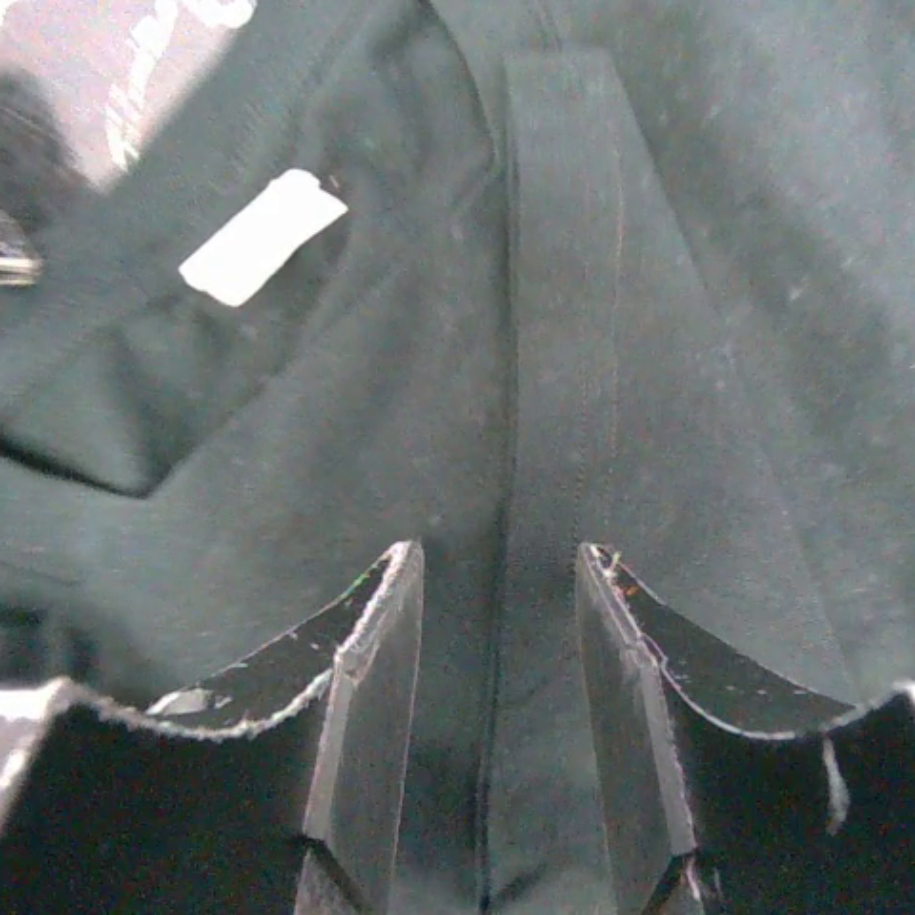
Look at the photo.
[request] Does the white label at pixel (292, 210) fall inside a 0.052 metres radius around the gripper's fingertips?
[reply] no
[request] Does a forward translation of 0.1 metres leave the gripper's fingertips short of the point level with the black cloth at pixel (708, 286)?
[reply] no
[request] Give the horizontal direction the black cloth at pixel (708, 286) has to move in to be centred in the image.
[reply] left
